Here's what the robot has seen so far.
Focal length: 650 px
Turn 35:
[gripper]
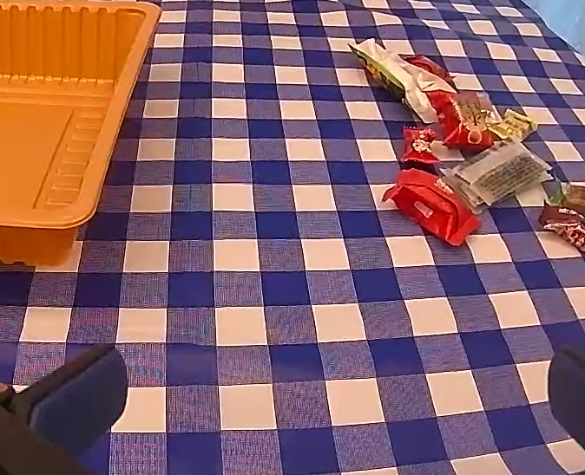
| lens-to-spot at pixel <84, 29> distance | 20 in. |
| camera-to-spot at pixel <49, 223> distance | 13 in. |
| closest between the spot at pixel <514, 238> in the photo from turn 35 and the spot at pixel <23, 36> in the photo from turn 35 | The spot at pixel <514, 238> in the photo from turn 35. |
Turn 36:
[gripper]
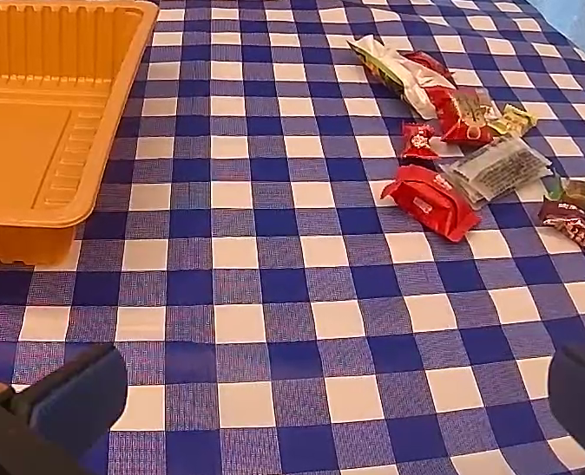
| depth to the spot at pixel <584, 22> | 39 in. |
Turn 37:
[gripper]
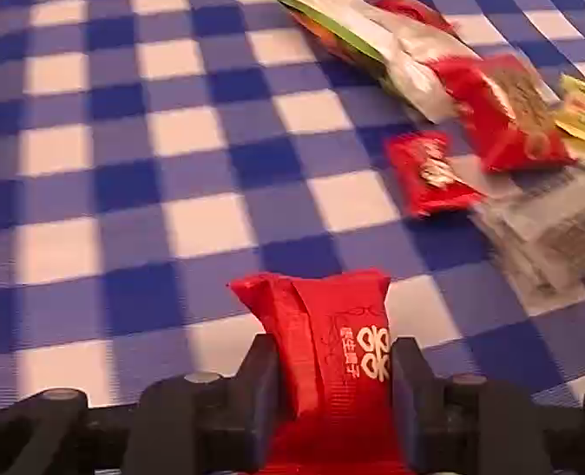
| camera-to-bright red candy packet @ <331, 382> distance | 6 in. |
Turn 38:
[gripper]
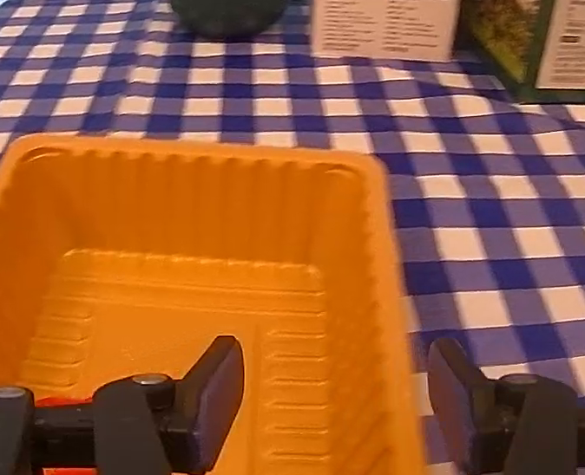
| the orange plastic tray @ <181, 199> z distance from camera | 14 in. |
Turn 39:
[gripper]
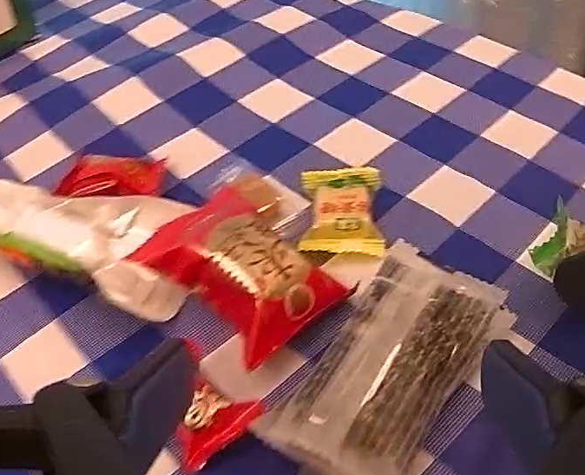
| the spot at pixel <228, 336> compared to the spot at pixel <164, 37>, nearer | The spot at pixel <228, 336>. |
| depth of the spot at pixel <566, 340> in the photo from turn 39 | 8 in. |
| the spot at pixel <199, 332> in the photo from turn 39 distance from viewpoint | 9 in. |
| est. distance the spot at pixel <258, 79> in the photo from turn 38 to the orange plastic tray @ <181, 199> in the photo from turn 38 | 9 in. |
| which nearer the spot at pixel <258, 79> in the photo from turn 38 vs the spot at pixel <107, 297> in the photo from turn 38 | The spot at pixel <107, 297> in the photo from turn 38. |
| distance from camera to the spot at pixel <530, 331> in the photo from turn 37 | 8 in. |
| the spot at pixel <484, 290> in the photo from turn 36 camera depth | 15 in. |
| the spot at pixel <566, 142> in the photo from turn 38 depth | 19 in. |
